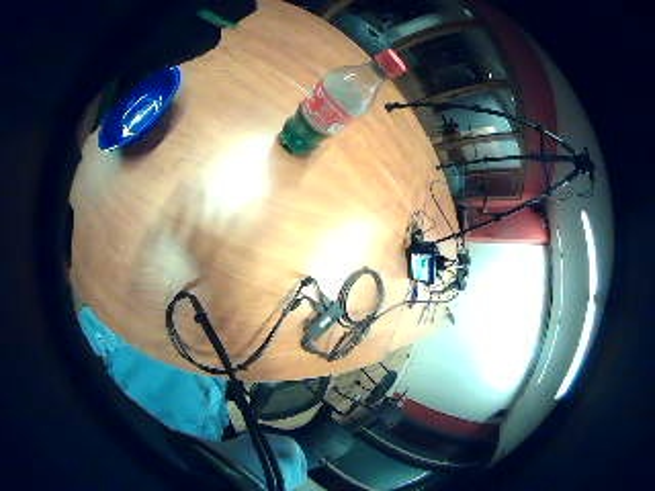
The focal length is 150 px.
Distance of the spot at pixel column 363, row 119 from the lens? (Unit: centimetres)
40.8 centimetres
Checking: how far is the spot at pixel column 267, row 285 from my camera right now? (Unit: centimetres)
22.8 centimetres
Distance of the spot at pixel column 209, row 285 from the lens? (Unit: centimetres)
17.5 centimetres
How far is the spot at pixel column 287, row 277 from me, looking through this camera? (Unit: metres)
0.249 metres
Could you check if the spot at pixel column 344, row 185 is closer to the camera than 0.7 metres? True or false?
true
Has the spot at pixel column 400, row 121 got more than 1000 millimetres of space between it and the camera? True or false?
false
